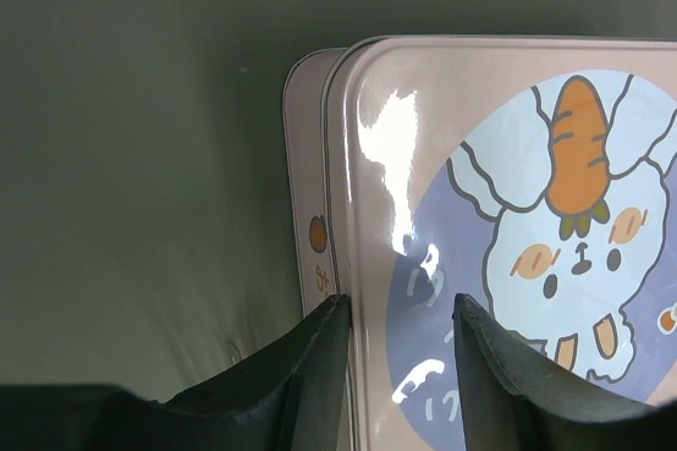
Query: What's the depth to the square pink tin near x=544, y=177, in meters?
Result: Around 0.164 m.
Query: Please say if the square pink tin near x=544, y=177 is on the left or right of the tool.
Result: Right.
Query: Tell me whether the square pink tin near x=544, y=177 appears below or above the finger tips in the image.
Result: Above.
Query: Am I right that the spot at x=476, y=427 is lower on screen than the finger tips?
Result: Yes.
